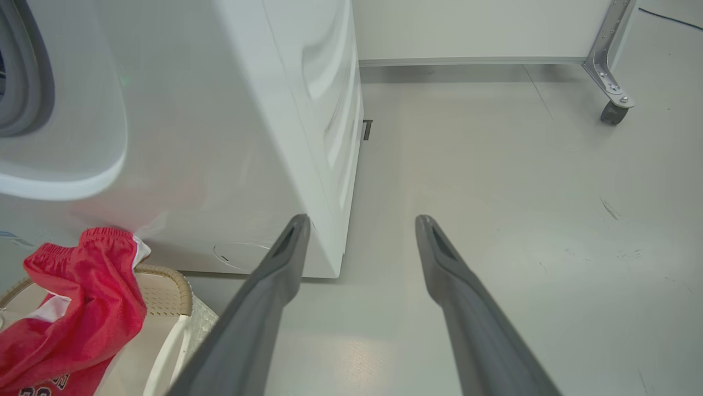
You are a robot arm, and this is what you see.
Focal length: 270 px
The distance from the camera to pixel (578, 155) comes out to 51.6 cm.
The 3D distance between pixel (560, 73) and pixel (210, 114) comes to 89.2 cm.
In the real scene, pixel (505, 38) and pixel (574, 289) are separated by 55.9 cm, point to point.
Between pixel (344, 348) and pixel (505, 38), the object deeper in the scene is pixel (505, 38).
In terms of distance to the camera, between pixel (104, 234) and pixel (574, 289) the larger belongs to pixel (574, 289).
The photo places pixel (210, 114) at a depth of 17.5 cm.
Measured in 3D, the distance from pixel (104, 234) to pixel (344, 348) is 31.8 cm.
